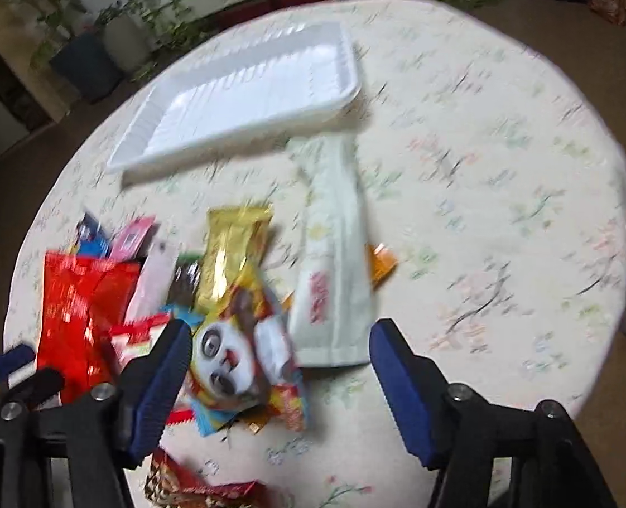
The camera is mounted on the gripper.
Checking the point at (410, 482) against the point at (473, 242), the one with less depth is the point at (410, 482).
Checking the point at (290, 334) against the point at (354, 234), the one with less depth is the point at (290, 334).
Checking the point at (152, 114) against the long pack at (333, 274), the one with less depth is the long pack at (333, 274).
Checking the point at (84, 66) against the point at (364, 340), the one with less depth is the point at (364, 340).
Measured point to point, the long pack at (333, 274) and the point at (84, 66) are 249.9 centimeters apart.
